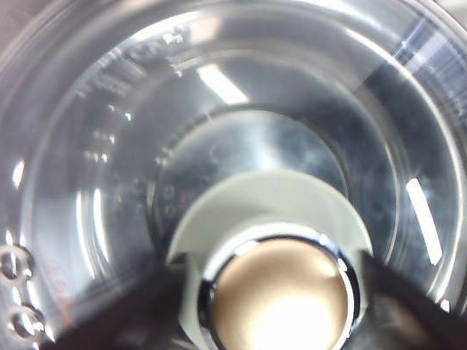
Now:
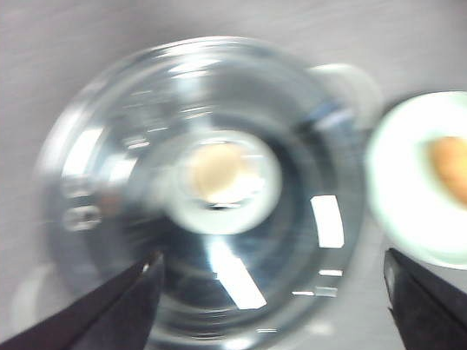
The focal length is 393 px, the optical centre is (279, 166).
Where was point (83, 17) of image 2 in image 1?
out of view
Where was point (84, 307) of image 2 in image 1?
on the gripper
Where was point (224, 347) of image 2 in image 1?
out of view
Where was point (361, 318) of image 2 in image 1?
hidden
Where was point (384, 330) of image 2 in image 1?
out of view
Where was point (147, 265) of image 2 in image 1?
on the gripper
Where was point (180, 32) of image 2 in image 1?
out of view
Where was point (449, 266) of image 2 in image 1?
out of view
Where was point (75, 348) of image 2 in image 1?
on the gripper
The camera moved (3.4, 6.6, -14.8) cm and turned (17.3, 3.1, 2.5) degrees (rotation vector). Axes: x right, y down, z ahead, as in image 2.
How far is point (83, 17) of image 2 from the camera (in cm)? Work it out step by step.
Same point in image 1: out of view, so can't triangulate
Depth ≈ 45.8 cm
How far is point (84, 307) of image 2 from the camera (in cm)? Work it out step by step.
Same point in image 1: it moves with the camera, so can't triangulate
Depth ≈ 8.9 cm
